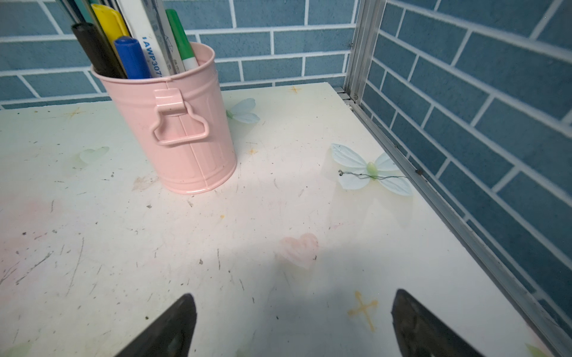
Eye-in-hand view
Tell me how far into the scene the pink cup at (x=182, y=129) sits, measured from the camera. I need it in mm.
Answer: 174 mm.
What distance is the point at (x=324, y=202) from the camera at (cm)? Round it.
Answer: 23 cm.
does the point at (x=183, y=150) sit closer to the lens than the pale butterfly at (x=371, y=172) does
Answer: Yes.
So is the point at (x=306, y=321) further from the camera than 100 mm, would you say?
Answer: Yes.
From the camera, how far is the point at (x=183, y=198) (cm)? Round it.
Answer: 23 cm.
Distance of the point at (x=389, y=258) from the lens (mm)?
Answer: 189 mm.
